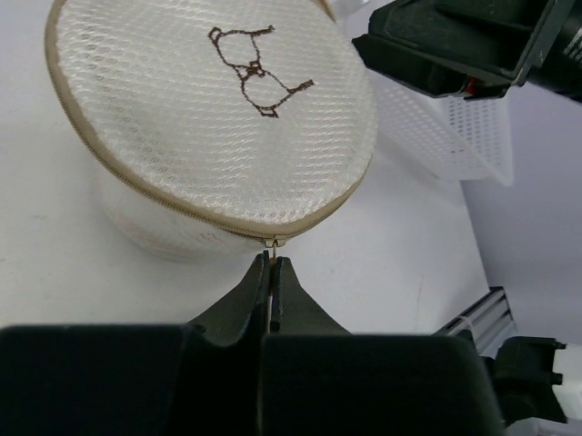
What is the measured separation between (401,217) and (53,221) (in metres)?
0.434

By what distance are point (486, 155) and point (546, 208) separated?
15.2cm

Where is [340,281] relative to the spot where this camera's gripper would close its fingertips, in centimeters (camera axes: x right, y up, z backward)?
(6.6, -5.4, -27.0)

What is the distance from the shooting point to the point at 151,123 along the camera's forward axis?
5.70 inches

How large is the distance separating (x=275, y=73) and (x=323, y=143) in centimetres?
4.5

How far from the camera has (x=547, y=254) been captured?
639mm

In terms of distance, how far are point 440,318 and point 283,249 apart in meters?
0.316

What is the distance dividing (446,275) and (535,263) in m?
0.214

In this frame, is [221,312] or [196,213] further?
[196,213]

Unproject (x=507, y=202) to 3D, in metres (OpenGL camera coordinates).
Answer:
(0.417, 0.035, -0.674)

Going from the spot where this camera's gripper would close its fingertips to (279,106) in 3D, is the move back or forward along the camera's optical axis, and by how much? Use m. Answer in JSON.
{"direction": "forward", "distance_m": 0.022}

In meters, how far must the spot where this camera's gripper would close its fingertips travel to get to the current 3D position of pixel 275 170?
0.040

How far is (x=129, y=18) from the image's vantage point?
0.503 ft

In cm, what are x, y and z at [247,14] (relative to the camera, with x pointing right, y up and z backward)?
(-2.2, 10.6, -18.2)

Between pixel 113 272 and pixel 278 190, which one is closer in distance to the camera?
pixel 278 190

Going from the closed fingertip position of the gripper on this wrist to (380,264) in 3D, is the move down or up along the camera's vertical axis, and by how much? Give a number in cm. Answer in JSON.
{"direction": "down", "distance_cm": 4.1}

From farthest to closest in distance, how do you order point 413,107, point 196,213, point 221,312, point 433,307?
1. point 433,307
2. point 413,107
3. point 196,213
4. point 221,312

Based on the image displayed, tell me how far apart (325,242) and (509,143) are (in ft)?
1.329

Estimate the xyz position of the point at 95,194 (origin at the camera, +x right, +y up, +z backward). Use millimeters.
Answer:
(-148, 20, -270)

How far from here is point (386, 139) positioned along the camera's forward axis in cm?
54.1

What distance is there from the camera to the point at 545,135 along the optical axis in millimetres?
613

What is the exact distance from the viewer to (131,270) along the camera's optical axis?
276 mm

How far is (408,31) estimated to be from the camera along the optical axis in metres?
0.191

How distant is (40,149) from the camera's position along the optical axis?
252 mm

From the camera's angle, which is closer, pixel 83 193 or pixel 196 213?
pixel 196 213

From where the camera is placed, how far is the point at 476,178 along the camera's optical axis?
1.860ft

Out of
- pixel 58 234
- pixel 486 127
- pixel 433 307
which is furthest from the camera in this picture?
pixel 486 127
